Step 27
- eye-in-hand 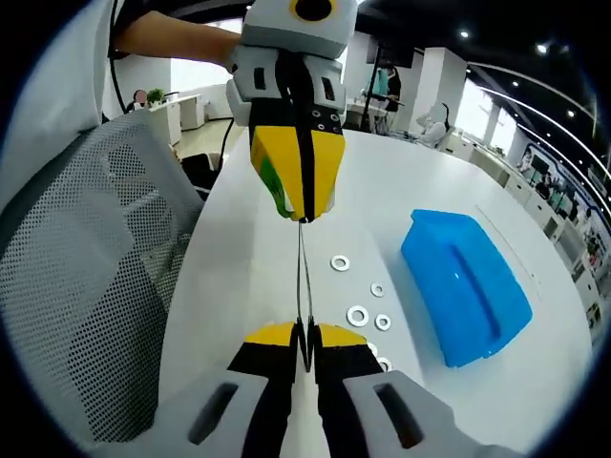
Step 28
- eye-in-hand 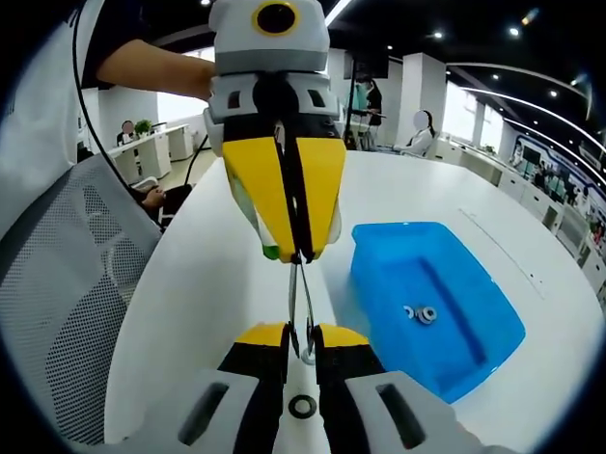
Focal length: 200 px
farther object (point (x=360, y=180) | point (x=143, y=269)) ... point (x=360, y=180)
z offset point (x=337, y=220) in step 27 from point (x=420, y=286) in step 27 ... 72 mm
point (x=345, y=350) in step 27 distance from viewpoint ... 77 mm
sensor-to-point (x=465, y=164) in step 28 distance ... 2109 mm
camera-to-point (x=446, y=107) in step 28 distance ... 3226 mm
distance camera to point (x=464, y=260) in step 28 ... 162 mm
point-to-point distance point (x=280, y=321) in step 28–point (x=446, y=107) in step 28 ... 5366 mm
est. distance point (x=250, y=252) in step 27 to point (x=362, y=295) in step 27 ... 117 mm
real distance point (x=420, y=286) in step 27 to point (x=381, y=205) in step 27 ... 150 mm
